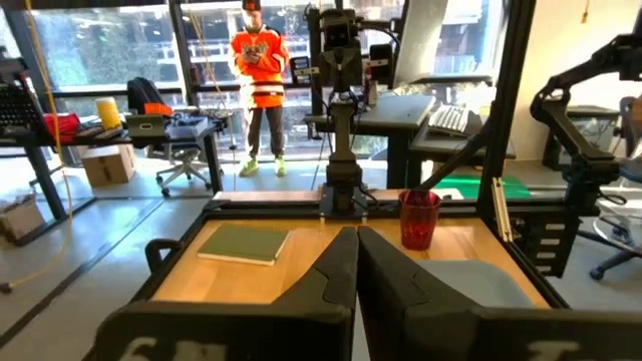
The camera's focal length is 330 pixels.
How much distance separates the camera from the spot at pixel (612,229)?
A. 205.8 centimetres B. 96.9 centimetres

A.

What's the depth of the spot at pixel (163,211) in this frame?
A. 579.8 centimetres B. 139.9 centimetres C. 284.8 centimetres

C.

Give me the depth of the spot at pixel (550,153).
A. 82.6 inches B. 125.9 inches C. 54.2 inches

B.

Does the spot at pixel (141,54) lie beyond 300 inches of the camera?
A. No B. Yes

A.

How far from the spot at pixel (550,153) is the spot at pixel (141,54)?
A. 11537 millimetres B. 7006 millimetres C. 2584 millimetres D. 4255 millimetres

D.

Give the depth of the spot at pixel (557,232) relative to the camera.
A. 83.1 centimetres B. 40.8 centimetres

A.

